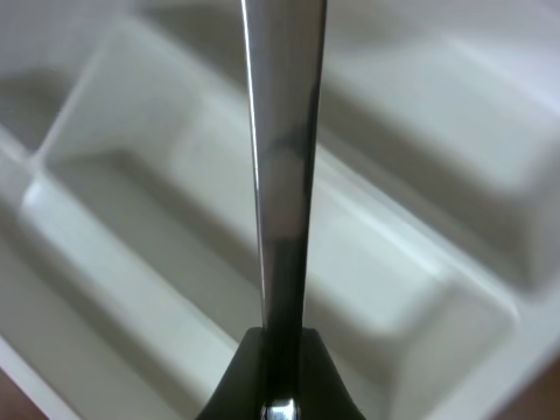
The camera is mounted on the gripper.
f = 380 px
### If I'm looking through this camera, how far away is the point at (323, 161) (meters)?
Roughly 0.212 m.

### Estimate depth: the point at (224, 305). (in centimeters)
Depth: 21.0 cm.

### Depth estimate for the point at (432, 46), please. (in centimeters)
About 20.2 cm.

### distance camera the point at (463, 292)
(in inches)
The point at (463, 292) sits about 7.7 in away.

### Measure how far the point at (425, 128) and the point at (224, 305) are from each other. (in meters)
The distance is about 0.146 m.

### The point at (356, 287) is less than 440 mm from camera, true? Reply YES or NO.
YES

